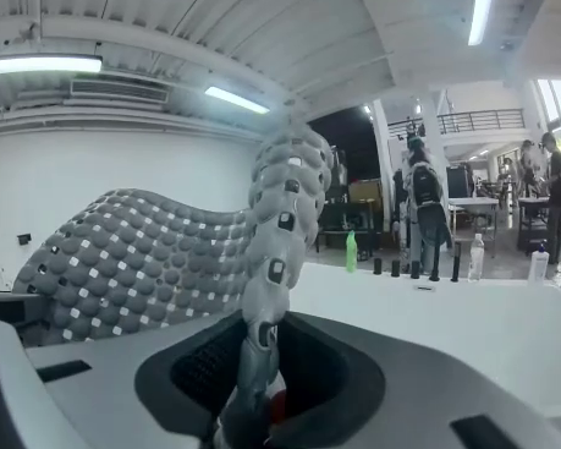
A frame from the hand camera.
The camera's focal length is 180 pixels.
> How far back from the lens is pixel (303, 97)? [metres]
It's roughly 3.356m from the lens.
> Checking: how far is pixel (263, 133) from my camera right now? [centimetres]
Somewhere near 446.2cm.
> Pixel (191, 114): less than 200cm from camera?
No.
